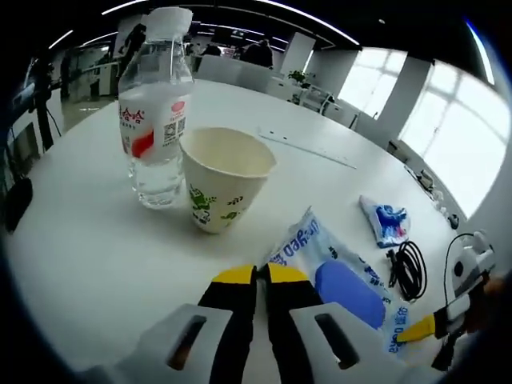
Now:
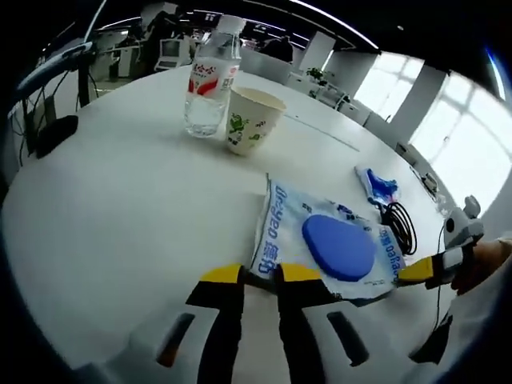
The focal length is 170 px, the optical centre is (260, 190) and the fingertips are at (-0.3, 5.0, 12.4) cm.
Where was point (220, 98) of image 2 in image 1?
[168, 155]
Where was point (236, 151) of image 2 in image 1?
[207, 229]
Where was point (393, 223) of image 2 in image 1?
[403, 264]
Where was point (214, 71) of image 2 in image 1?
[144, 118]
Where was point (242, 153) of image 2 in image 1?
[217, 231]
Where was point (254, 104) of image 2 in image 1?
[220, 175]
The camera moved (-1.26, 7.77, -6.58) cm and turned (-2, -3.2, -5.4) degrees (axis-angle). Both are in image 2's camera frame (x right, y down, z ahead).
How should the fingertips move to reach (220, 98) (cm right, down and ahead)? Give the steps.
Match in image 1: (168, 155)
Lens distortion: too large to triangulate
Depth by eye: about 18.2 cm
Right of the camera: about -5.0 cm
Down from the camera: about -11.4 cm
Offset = (right, down, depth) - fingertips = (-5.0, -11.4, 18.2) - (-0.3, 5.0, 12.4) = (-4.7, -16.4, 5.8) cm
Would the fingertips close on that exact spot? no
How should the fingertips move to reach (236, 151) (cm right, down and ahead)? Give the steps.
Match in image 1: (207, 229)
Lens distortion: small
With the camera's turn undone = (207, 229) rotated by (2, 3.2, 5.4) degrees = (215, 218)
Shift in y = 218 - 151 = 67 px
Pixels from centre = 218 - 190 = 28 px
Depth = (focal length * move down - pixels from centre * move ahead) / shift = (170 * 7.77 - 28 * (-6.58)) / 67 = (1320.9 - (-184.24)) / 67 = 1505.14 / 67 = 22.5 cm
Right of the camera: about -3.3 cm
Down from the camera: about -5.3 cm
Offset = (right, down, depth) - fingertips = (-3.3, -5.3, 22.5) - (-0.3, 5.0, 12.4) = (-3.0, -10.3, 10.1) cm
Would the fingertips close on that exact spot? no
